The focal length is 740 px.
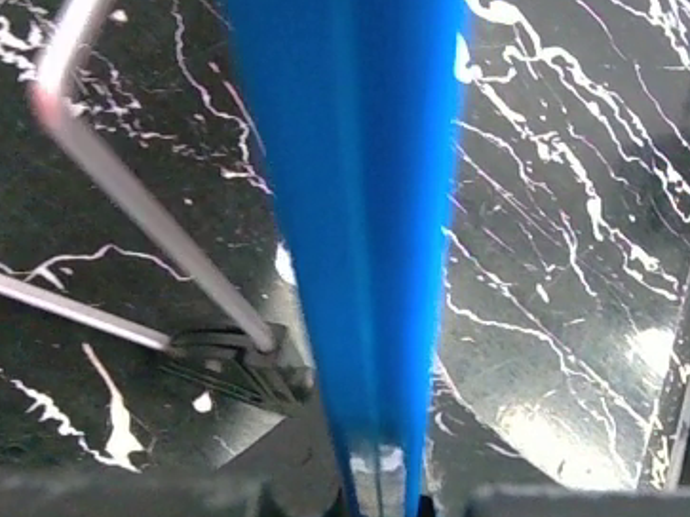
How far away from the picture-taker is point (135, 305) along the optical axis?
22.5 centimetres

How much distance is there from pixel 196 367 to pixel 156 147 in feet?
0.23

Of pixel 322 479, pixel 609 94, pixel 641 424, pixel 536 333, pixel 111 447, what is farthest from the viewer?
pixel 609 94

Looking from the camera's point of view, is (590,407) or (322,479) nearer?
(322,479)

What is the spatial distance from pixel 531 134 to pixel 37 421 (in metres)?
0.24

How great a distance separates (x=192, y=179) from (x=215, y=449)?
0.281 feet

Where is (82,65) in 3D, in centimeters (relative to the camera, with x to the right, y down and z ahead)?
(-8.0, -5.9, 23.2)

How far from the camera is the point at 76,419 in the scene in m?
0.21

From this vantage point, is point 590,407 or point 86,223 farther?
point 590,407

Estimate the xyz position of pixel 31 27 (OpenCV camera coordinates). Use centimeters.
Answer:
(-9.3, -6.9, 22.6)

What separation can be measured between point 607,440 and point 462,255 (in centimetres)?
11.2

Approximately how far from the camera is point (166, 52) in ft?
0.82

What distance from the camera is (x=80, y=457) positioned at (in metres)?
0.21

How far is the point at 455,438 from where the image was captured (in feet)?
0.32

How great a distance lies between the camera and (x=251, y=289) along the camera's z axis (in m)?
0.25

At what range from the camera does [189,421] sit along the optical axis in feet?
0.74

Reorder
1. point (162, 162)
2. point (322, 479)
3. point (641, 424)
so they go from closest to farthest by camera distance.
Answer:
1. point (322, 479)
2. point (162, 162)
3. point (641, 424)

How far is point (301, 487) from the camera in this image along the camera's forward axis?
8.1 centimetres

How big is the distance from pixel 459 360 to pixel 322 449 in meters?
0.20

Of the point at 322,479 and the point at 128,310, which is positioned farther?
the point at 128,310

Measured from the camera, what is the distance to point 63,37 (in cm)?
22.6

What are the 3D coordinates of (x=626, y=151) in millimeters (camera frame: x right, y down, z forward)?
(150, -57, 384)

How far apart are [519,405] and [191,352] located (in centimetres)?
14.2
